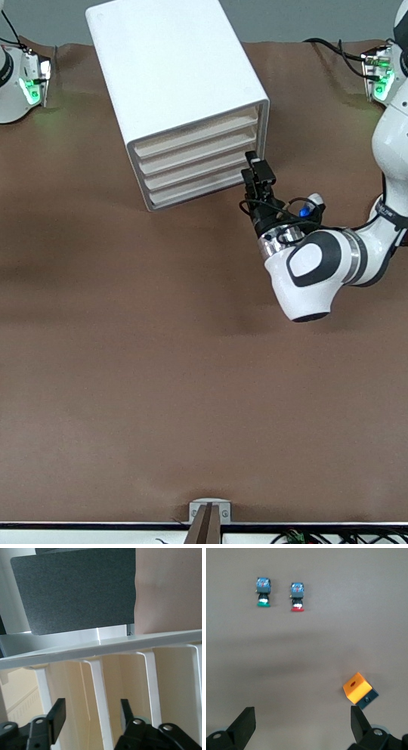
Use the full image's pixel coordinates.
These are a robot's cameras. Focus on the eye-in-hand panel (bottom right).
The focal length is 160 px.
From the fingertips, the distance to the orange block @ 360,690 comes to 34.8 cm.
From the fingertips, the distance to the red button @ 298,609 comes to 35.7 cm.
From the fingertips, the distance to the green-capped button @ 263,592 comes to 39.5 cm.
